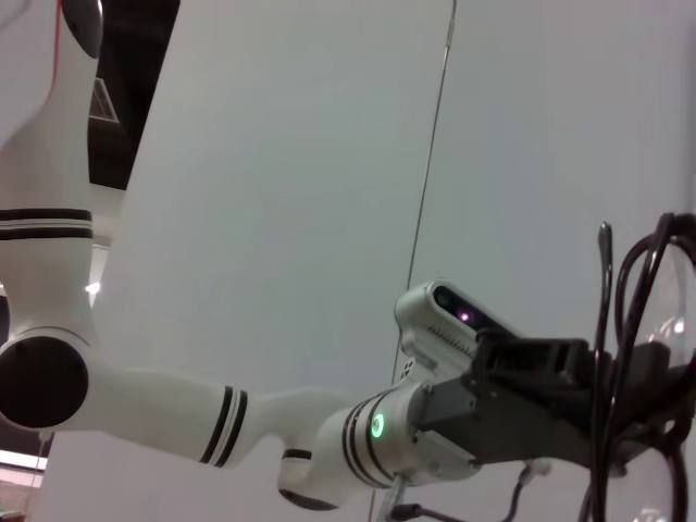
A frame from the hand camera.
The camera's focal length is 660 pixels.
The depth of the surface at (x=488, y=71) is 36.4 inches.
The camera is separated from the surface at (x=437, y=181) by 34.7 inches.
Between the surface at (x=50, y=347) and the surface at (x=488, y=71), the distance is 27.5 inches.
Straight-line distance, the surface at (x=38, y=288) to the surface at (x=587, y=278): 26.8 inches.
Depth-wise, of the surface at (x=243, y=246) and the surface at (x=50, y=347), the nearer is the surface at (x=50, y=347).
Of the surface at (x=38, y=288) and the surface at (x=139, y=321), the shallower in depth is the surface at (x=38, y=288).
